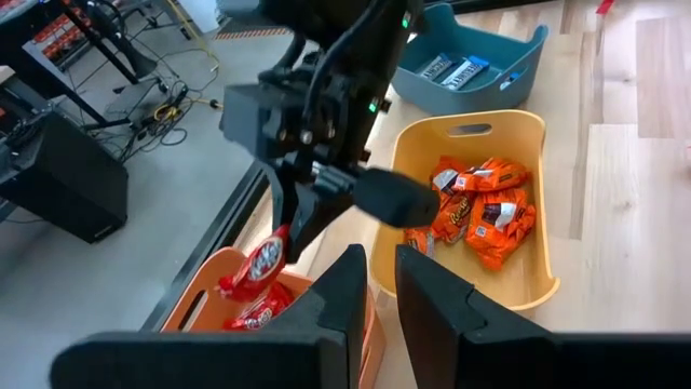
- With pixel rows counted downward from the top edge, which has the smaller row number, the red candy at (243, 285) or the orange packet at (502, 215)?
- the orange packet
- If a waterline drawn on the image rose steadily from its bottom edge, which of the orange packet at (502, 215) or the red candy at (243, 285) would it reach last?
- the orange packet
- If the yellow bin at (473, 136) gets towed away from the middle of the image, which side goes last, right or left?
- left
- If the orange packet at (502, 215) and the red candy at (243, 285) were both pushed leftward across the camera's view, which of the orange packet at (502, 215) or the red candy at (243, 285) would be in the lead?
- the red candy
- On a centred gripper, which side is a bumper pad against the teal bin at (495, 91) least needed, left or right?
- left
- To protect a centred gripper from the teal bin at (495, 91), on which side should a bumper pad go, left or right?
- right
